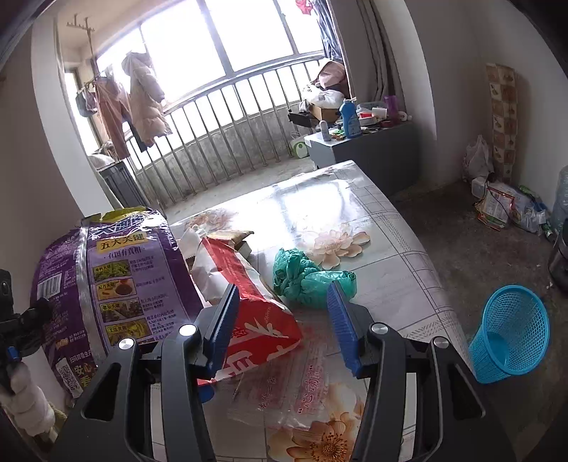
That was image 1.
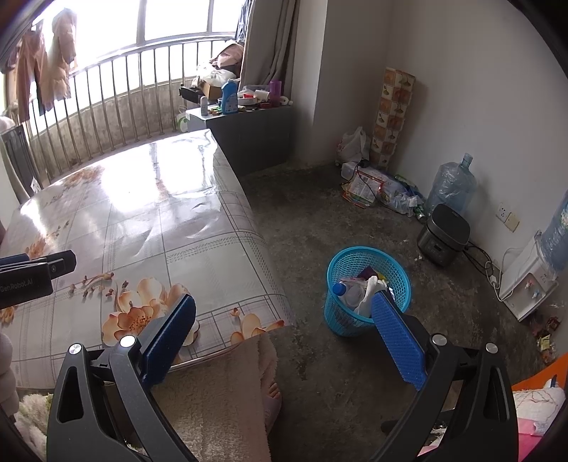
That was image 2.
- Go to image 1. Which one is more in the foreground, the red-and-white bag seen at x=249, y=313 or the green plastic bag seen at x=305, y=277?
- The red-and-white bag.
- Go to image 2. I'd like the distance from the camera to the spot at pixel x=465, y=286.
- 79.7 cm.
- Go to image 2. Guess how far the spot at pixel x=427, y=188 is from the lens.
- 127.2 cm.
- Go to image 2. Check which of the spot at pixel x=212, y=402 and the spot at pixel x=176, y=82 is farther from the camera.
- The spot at pixel x=176, y=82.
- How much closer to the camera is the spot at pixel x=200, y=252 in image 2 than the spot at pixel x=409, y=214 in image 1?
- 76.0 cm.
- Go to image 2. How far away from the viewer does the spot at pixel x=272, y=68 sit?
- 119.9 cm.
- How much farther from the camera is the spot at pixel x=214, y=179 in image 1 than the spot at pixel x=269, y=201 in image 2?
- 128.6 cm.
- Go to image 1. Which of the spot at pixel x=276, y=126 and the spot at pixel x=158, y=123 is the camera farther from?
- The spot at pixel x=276, y=126.
